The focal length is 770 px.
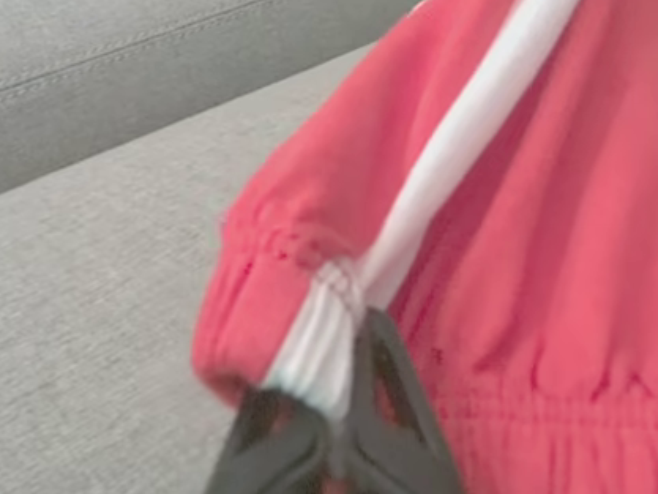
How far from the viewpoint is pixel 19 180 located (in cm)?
42.7

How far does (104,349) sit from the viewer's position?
0.195m

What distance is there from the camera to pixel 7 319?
210mm

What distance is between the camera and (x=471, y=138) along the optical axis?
0.416 ft

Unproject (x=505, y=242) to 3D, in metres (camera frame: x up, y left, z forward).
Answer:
(0.001, -0.028, 0.122)

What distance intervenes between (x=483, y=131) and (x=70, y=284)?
0.137 metres

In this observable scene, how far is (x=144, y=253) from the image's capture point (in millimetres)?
228

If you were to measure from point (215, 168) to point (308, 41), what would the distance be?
0.882 feet

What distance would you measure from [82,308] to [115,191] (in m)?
0.062

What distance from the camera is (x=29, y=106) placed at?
429 millimetres

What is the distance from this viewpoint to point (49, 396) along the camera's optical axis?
0.184m

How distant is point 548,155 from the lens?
0.134 meters

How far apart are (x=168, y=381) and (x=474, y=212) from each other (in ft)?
0.304

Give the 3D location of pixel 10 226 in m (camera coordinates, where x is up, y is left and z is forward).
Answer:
(0.007, 0.104, 0.253)

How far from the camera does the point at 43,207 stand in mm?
261

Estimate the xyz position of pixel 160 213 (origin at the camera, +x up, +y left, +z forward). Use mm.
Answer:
(10, 53, 246)
